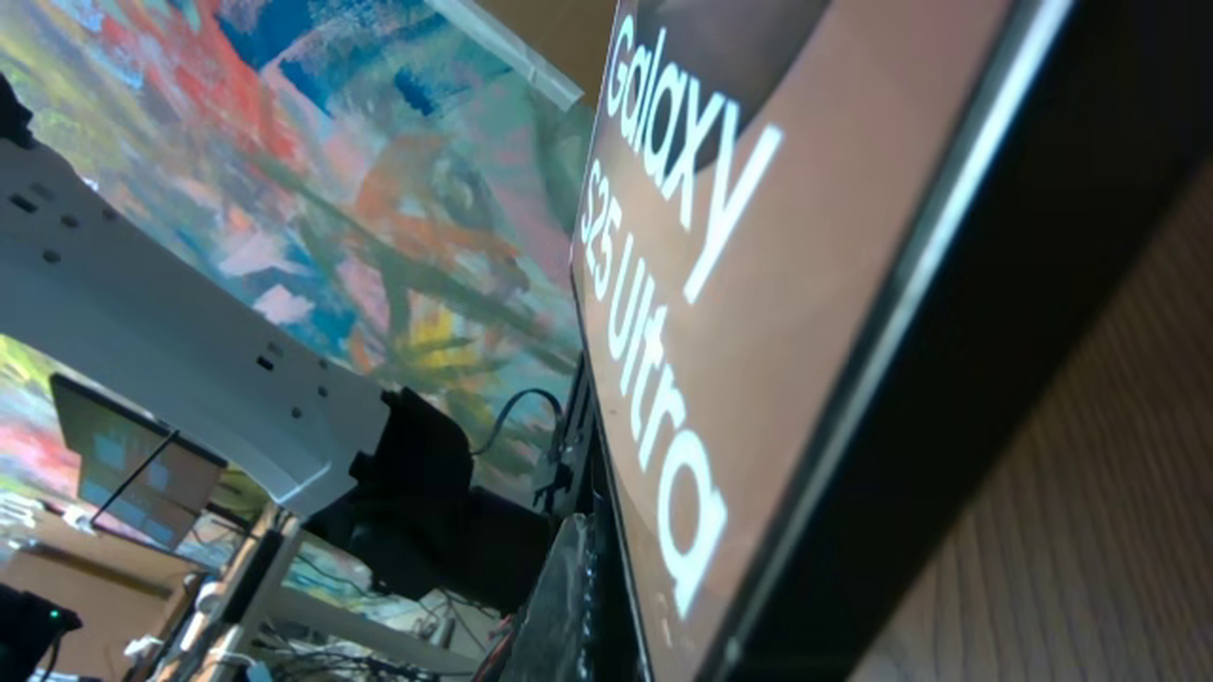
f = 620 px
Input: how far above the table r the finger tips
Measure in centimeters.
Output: approx. 16.2 centimetres
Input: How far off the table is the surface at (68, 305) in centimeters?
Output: approx. 28.2 centimetres
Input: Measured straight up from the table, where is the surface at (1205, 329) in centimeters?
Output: approx. 0.0 centimetres
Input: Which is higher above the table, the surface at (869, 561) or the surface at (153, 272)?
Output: the surface at (153, 272)
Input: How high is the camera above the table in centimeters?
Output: approx. 21.9 centimetres
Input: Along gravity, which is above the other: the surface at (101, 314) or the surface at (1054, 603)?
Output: the surface at (101, 314)
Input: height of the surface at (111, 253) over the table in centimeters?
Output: approx. 28.2 centimetres
